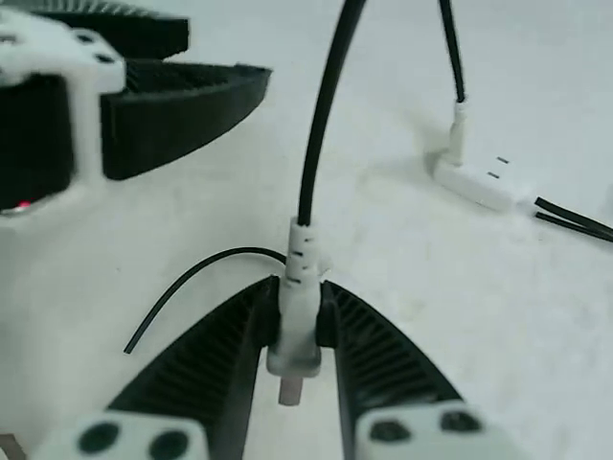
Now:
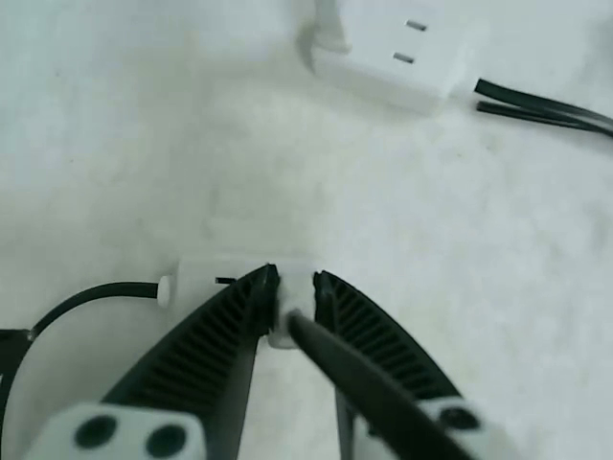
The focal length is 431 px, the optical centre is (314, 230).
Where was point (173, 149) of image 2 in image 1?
[336, 204]
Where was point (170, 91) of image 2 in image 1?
[341, 172]
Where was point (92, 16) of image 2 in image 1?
[301, 126]
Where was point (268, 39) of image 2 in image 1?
[405, 155]
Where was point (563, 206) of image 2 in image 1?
[590, 284]
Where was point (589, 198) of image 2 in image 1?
[608, 282]
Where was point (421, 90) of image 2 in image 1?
[499, 198]
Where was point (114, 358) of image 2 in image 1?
hidden
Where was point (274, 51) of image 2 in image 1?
[408, 162]
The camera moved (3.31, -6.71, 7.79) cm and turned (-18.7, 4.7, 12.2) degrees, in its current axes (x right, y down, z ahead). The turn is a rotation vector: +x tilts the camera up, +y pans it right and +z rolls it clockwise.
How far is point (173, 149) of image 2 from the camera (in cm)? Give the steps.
Match in image 1: (336, 204)
Lens distortion: small
With the camera's turn undone = (336, 204) rotated by (18.7, -4.7, -12.2) degrees = (279, 55)
Disparity in x = 279 - 173 = 106 px
Pixels from centre = 279 - 314 = -35 px
Depth = (focal length * move right - pixels from centre * move ahead) / disparity = (431 * 3.31 - (-35) * 7.79) / 106 = (1426.61 - (-272.65)) / 106 = 1699.26 / 106 = 16.0 cm
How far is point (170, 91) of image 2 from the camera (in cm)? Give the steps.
Match in image 1: (341, 172)
Lens distortion: small
With the camera's turn undone = (341, 172) rotated by (18.7, -4.7, -12.2) degrees = (276, 16)
Disparity in x = 276 - 170 = 106 px
Pixels from centre = 276 - 314 = -38 px
Depth = (focal length * move right - pixels from centre * move ahead) / disparity = (431 * 3.31 - (-38) * 7.79) / 106 = (1426.61 - (-296.02)) / 106 = 1722.63 / 106 = 16.3 cm
